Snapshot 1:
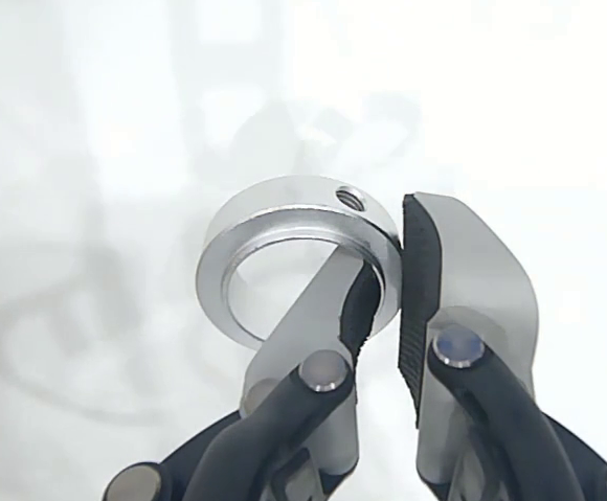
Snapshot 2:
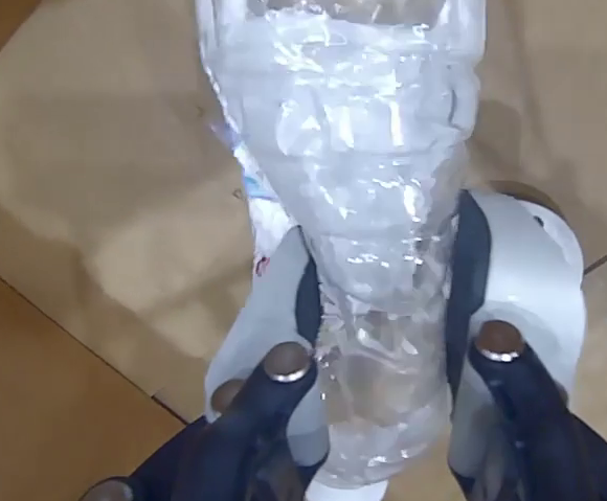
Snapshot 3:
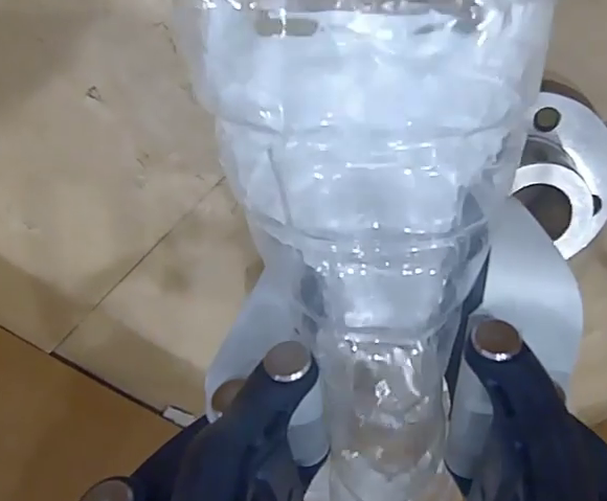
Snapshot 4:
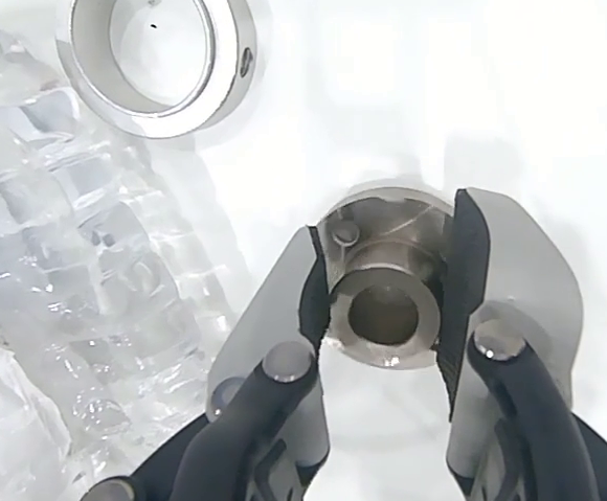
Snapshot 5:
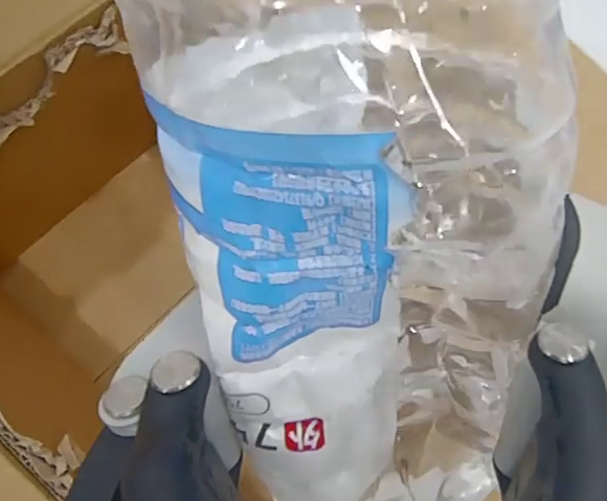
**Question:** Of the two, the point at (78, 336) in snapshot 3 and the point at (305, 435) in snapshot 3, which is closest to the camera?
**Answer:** the point at (305, 435) in snapshot 3

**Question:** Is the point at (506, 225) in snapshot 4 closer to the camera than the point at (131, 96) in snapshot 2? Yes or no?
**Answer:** yes

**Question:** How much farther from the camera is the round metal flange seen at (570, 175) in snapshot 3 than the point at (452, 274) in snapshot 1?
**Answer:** 0.026 m

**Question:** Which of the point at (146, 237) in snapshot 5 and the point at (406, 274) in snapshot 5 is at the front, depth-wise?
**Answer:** the point at (406, 274) in snapshot 5

